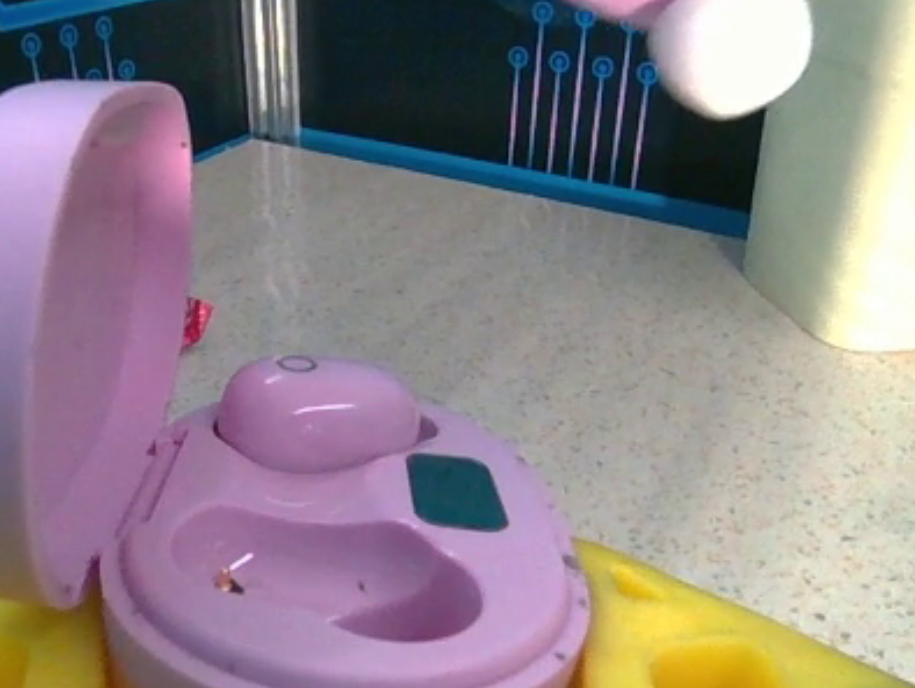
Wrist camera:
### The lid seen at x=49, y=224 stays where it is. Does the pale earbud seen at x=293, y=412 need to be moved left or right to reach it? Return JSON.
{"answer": "left"}

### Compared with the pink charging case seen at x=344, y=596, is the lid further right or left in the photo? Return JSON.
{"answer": "left"}

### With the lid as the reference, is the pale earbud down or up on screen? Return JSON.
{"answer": "down"}

